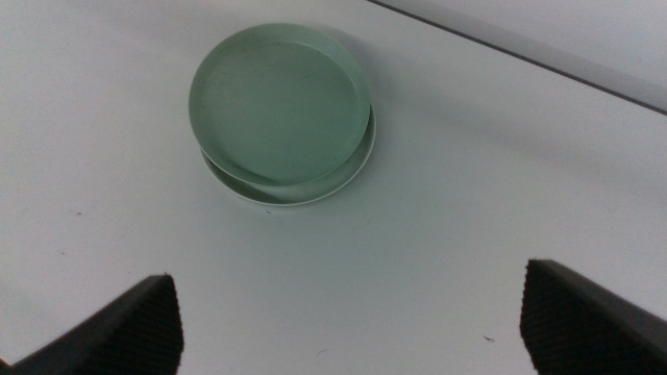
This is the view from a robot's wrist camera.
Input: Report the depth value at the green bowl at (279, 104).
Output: 20.5 inches
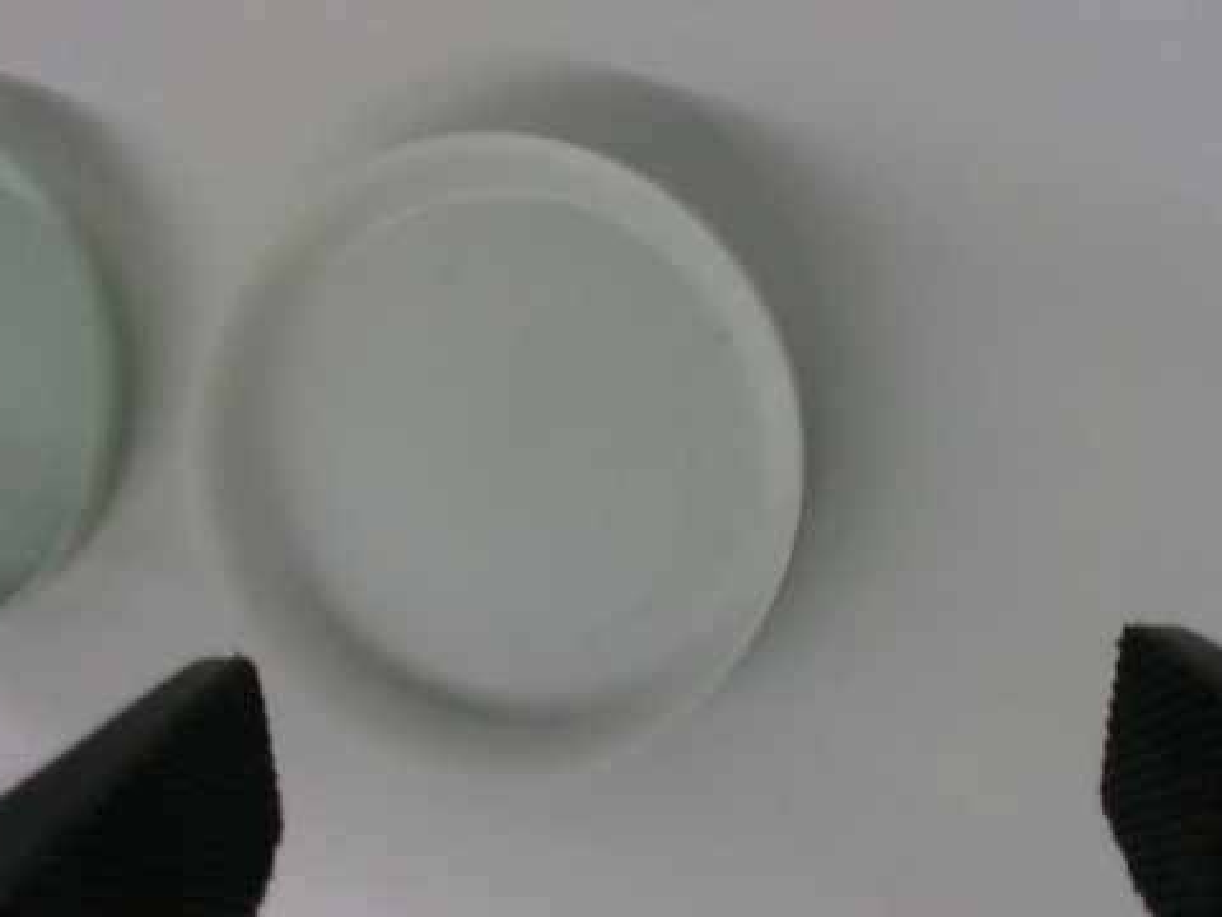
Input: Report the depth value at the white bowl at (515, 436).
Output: 13.3 inches
